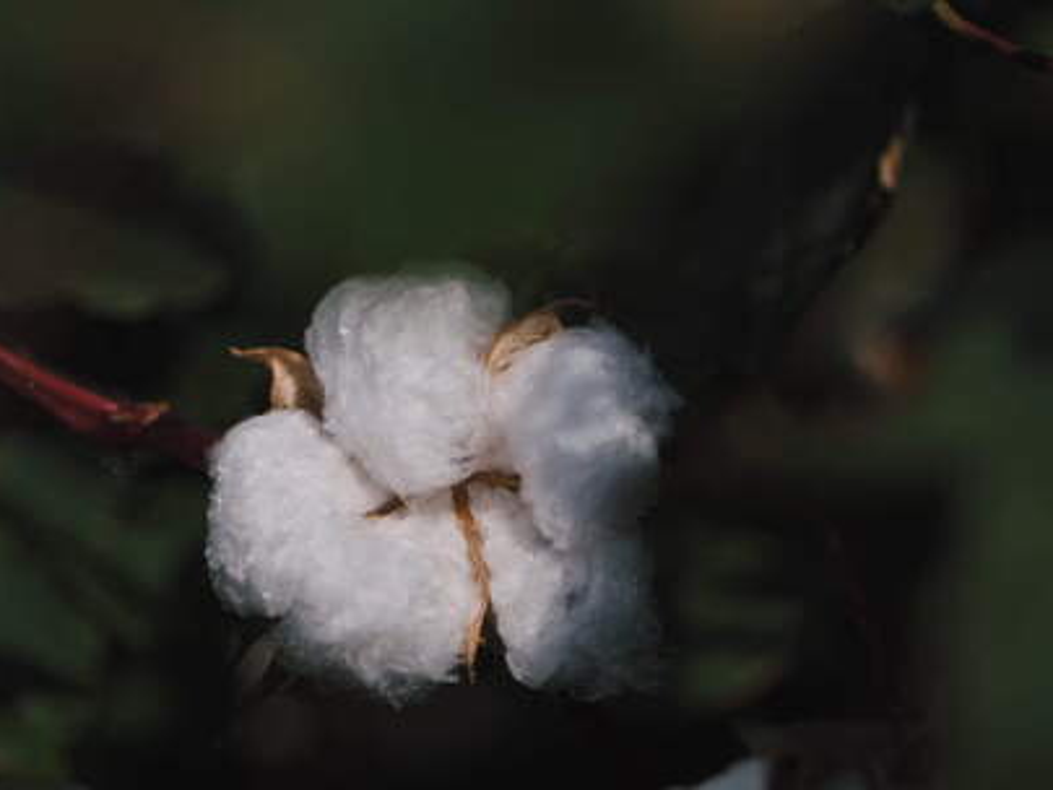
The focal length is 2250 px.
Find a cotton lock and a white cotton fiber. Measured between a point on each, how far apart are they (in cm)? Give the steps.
Cotton lock: pixel (445, 492), depth ≈ 35.2 cm
White cotton fiber: pixel (336, 560), depth ≈ 33.8 cm
Gap in the image plane ≈ 1.9 cm
Depth gap = 35.2 - 33.8 = 1.4 cm
Straight-line distance = sqrt(gap in the image plane^2 + depth gap^2) = sqrt(1.9^2 + 1.4^2) = 2.4 cm
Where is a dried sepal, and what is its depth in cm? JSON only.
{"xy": [529, 331], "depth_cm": 35.4}
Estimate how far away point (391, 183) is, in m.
0.209
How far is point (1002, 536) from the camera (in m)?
0.252
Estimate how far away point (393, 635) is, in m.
0.338
